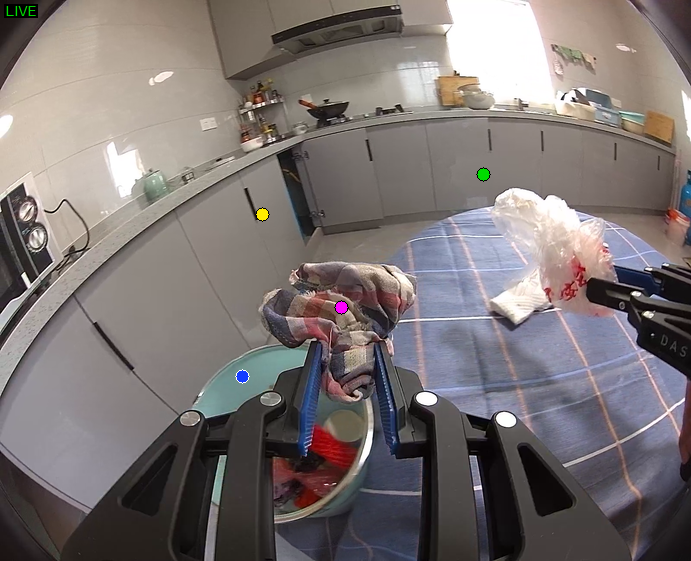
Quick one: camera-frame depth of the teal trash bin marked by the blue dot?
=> roughly 12.9 inches
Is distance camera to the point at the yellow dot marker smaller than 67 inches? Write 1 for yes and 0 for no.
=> 1
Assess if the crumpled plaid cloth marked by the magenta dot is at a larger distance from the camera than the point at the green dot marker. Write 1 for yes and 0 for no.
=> 0
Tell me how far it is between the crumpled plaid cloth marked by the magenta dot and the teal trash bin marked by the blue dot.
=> roughly 10.7 inches
